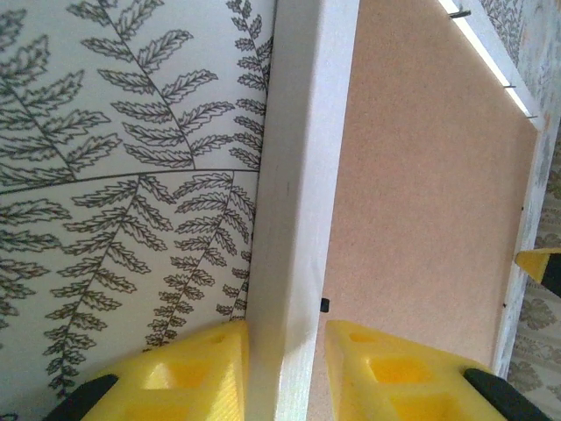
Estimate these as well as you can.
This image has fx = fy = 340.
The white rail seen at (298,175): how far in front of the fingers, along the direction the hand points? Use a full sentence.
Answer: The approach depth from the fingertips to the white rail seen at (298,175) is about 1.2 cm.
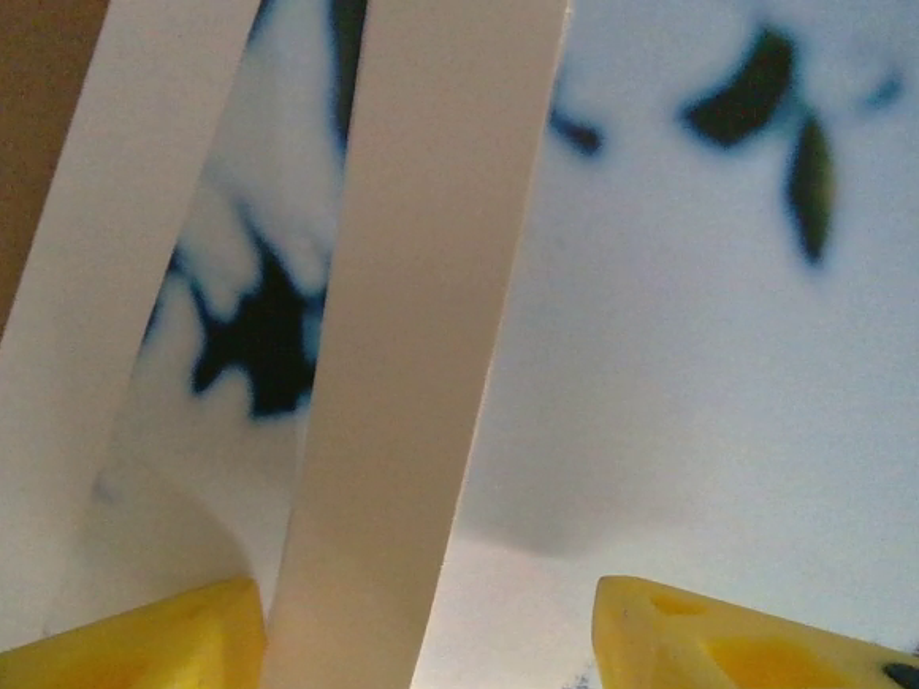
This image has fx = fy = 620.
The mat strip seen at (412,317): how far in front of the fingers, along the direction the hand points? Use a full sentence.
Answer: The approach depth from the fingertips to the mat strip seen at (412,317) is about 1.4 cm.
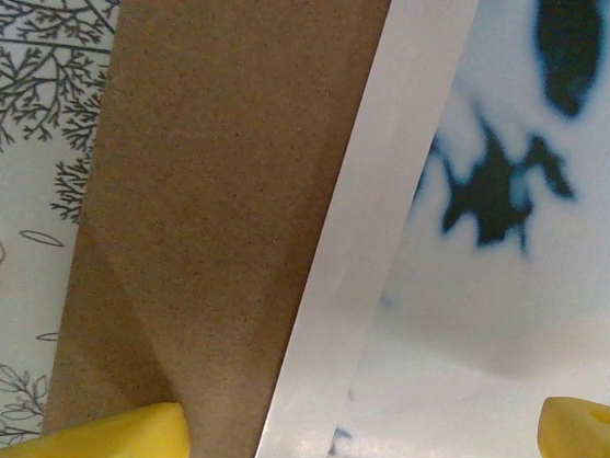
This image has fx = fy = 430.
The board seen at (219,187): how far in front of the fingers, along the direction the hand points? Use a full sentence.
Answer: The approach depth from the fingertips to the board seen at (219,187) is about 1.4 cm.
